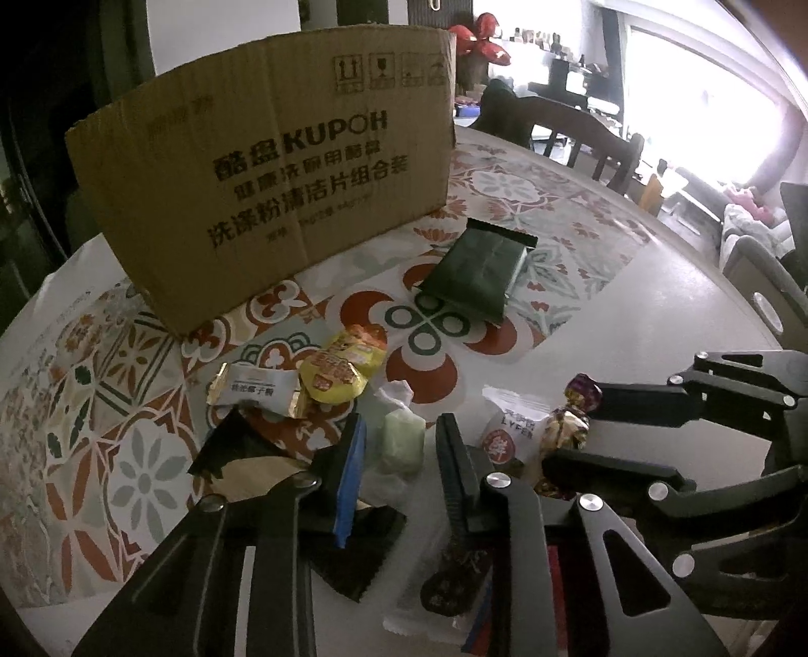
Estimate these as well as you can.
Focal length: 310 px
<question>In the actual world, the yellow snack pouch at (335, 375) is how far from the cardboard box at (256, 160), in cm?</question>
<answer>11.3</answer>
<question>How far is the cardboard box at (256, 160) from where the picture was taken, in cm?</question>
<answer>12.3</answer>
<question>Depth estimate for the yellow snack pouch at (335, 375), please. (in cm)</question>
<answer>12.7</answer>
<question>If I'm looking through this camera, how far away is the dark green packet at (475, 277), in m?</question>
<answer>0.171</answer>
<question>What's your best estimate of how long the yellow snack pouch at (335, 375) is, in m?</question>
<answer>0.044</answer>
